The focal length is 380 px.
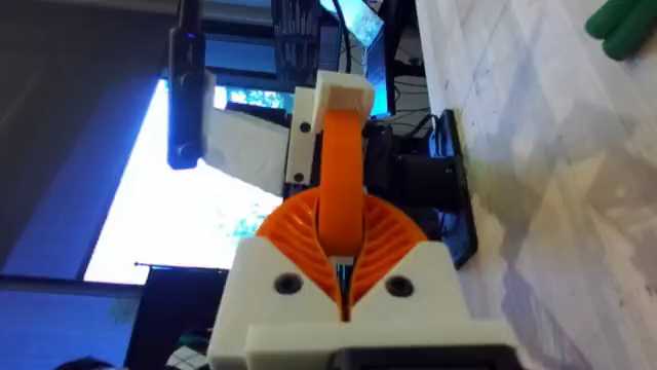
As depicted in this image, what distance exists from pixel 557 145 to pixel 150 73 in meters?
3.012

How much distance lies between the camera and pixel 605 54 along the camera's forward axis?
0.217 m

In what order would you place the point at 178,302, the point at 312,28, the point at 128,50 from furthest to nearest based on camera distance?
the point at 128,50 → the point at 312,28 → the point at 178,302

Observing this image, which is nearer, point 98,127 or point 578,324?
point 578,324

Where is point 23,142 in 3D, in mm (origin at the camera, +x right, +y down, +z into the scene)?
(-2031, -224, 2446)

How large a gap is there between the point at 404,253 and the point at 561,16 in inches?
10.19

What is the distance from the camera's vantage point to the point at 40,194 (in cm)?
233.4

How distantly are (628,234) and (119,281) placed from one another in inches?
101.72

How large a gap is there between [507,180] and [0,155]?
121.22 inches

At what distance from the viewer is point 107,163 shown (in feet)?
8.097

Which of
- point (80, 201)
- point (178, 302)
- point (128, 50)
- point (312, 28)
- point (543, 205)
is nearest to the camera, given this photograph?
point (543, 205)

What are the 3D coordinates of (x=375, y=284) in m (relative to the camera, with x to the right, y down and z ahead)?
(0.013, 0.035, 0.124)

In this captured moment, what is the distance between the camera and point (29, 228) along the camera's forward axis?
225.0 centimetres

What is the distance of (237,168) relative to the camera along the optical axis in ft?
1.077

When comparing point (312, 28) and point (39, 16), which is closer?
point (312, 28)

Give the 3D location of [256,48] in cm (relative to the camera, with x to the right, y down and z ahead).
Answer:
(-63.5, -103.7, 305.2)

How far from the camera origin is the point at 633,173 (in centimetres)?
20.8

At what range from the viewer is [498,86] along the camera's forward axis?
0.377m

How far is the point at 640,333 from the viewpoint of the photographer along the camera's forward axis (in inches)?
7.70

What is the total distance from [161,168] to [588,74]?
2.681m

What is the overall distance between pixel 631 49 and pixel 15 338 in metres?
2.767

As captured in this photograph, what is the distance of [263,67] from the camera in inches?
118.64
